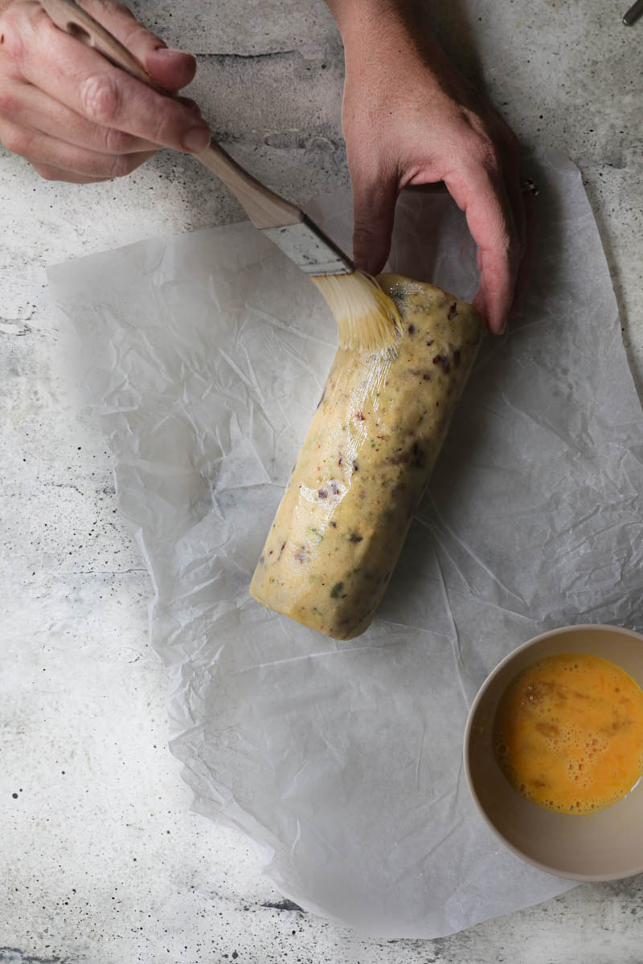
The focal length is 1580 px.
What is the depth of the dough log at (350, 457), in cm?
74.0
